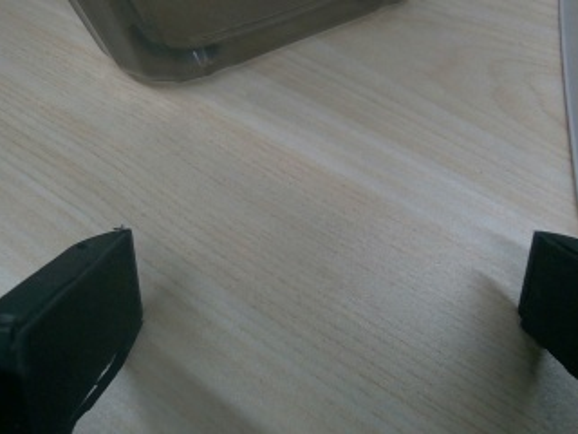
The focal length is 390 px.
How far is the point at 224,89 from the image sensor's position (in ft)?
0.427

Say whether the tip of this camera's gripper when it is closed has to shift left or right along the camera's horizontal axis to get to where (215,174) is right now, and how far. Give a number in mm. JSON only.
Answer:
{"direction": "left", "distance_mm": 31}

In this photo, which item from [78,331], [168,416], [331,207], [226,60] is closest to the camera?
[78,331]

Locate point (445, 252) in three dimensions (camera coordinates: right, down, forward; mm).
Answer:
(41, 9, 103)

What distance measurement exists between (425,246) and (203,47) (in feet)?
0.322

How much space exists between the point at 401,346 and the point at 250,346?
3.6cm

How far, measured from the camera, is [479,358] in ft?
0.298

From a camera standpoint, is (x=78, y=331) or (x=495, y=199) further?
(x=495, y=199)

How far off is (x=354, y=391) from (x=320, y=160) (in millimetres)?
63

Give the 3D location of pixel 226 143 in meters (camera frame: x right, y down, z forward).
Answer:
(-0.019, -0.022, 0.120)

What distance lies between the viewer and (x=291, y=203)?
0.110 m

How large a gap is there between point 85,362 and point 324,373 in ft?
0.166

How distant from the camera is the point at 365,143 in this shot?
4.70 inches

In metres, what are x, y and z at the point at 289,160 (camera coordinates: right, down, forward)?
(0.000, -0.017, 0.117)

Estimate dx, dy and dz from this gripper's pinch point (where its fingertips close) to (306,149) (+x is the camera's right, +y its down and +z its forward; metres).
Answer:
(-0.005, -0.027, 0.006)

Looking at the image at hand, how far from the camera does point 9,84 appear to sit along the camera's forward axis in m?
0.132

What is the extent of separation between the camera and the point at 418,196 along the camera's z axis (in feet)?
0.363

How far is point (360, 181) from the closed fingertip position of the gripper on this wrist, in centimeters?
2.0

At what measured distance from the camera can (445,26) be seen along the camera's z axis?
143mm

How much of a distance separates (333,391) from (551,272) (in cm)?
5.2

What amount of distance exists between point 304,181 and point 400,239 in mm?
31

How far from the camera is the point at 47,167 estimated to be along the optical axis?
0.117 meters

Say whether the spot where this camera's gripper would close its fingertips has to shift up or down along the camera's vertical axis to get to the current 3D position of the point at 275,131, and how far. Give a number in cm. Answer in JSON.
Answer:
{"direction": "up", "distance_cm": 3.3}

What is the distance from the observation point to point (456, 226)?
10.6 cm

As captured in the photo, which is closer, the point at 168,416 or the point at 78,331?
the point at 78,331

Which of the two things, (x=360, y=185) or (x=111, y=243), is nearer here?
(x=111, y=243)

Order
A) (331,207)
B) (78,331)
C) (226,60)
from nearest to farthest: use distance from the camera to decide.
1. (78,331)
2. (331,207)
3. (226,60)
